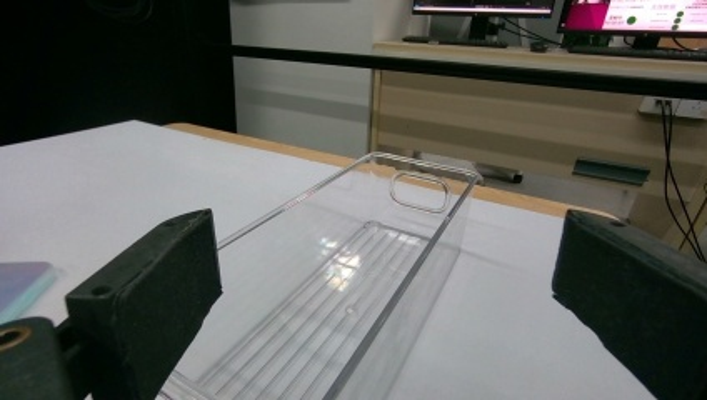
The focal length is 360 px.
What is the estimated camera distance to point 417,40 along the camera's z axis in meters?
1.508

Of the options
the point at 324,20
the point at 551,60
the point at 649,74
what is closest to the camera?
the point at 649,74

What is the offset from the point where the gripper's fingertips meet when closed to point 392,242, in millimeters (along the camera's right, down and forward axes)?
(27, 32, 216)

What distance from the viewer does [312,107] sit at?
1641mm

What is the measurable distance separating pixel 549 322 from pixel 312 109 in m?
1.517

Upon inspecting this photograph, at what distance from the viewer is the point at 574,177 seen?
129.0cm

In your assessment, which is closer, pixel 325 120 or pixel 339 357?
pixel 339 357

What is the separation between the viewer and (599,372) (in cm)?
20.9

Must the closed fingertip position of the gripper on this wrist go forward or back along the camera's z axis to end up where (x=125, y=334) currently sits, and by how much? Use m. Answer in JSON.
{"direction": "back", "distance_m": 0.053}

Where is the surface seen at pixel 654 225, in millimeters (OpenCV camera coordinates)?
(1162, 101, 1383)

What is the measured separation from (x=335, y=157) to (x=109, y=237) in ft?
1.170

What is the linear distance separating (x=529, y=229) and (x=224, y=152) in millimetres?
423

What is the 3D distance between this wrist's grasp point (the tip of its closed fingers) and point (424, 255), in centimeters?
8.2

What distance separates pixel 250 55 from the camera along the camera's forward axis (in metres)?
1.362

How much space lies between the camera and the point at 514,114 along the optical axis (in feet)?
4.273

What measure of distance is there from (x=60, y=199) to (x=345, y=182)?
318 millimetres

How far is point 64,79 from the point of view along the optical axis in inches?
43.14

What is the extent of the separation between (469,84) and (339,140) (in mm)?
605

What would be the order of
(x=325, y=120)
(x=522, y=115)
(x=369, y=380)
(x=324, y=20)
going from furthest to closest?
(x=325, y=120), (x=324, y=20), (x=522, y=115), (x=369, y=380)

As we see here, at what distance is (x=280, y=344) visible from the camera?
0.715 feet

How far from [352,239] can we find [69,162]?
1.363 ft

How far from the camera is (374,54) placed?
1439 mm

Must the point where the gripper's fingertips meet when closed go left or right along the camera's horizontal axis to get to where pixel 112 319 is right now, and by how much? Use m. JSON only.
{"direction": "left", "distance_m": 0.047}

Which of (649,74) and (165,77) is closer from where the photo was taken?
(649,74)

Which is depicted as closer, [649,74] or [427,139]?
[649,74]

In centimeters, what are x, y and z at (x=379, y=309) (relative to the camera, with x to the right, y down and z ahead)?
(1.8, 7.5, 24.9)

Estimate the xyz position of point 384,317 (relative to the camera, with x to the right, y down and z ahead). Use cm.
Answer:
(1.3, 4.7, 14.5)
